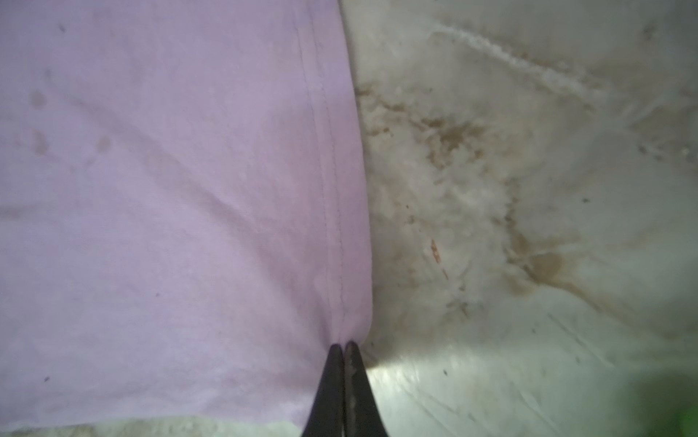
What distance is there between the spot at (79,124) and the spot at (161,137), in centimetres? approx. 4.0 cm
What distance is there between the spot at (417,348) and the spot at (274,154), in centimetres? approx. 9.8 cm
What distance is there between the spot at (98,326) and the spot at (224,103), in centimetres? approx. 11.1 cm
What's the depth to the spot at (161,137), in centimetres? approx. 9.8 cm
Checking: how far is the spot at (616,225) from my camera right now, in centimetres? approx. 9.6 cm
